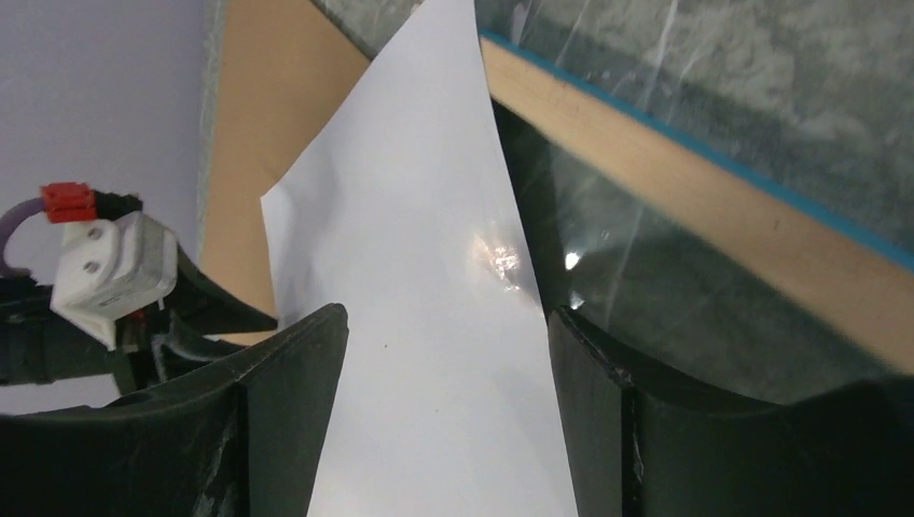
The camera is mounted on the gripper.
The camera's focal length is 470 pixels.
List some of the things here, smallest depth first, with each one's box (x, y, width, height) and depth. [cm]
1. wooden strip: [482, 39, 432, 334], 8.3 cm
2. brown cardboard sheet: [200, 0, 169, 313], 34.0 cm

